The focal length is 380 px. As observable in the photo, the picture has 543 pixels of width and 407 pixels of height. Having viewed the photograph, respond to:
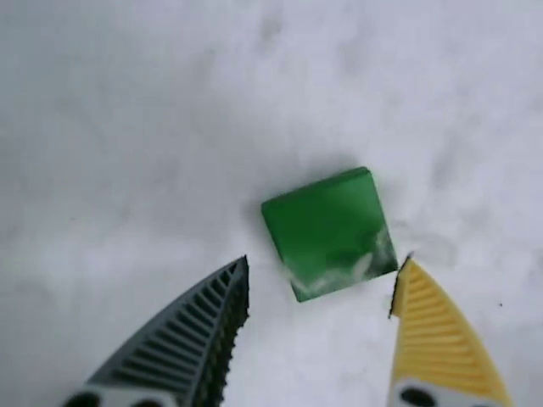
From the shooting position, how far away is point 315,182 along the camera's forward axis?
0.122 m

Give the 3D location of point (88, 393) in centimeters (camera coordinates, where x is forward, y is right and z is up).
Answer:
(7.3, -3.5, -3.6)

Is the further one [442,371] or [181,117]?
[181,117]

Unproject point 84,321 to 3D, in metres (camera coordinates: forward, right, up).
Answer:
(0.139, -0.067, -0.042)

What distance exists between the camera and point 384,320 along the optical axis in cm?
13.8

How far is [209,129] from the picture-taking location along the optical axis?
0.117 m

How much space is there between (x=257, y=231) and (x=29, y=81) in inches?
3.23

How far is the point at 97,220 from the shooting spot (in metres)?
0.127

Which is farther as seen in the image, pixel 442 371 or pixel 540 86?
pixel 540 86

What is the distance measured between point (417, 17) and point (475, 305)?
3.86 inches

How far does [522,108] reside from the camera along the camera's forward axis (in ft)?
0.379

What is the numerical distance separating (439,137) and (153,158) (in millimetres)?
89

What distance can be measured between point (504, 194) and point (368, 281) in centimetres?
5.2

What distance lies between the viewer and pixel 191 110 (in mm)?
116

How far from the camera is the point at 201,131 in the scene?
4.63 inches

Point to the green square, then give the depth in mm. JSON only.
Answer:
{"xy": [329, 229], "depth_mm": 120}

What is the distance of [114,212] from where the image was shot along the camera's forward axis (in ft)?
0.412

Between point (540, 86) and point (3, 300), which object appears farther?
point (3, 300)
